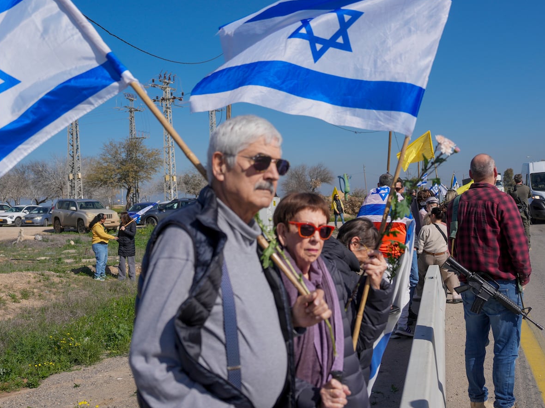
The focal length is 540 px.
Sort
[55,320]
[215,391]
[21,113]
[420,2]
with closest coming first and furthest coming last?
1. [215,391]
2. [21,113]
3. [420,2]
4. [55,320]

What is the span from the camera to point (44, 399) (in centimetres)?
600

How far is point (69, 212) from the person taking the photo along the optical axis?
33.4 m

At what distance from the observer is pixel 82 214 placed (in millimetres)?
32733

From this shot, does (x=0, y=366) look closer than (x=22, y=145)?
No

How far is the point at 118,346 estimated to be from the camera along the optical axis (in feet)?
26.0

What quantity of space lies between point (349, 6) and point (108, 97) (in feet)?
5.27

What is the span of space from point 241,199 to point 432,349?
2597 mm

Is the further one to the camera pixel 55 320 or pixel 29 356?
pixel 55 320

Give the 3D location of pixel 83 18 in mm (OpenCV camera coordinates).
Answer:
(-948, -936, 2785)

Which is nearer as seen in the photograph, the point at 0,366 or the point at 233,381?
the point at 233,381

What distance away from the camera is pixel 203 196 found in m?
1.96

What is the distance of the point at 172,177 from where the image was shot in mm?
61818

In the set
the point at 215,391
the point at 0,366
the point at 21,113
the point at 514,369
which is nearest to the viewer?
the point at 215,391

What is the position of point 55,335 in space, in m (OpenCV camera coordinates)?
(-3.23, 1.97, 8.27)

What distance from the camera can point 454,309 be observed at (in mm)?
8207

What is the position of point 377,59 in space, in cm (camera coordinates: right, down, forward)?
(64, -88, 325)

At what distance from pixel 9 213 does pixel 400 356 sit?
43.7m

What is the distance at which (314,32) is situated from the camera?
3337mm

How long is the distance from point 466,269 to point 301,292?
2.48 metres

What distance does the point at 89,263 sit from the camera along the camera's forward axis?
17749 mm

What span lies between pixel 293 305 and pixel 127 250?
13.0 metres

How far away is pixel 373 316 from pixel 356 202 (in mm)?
31597
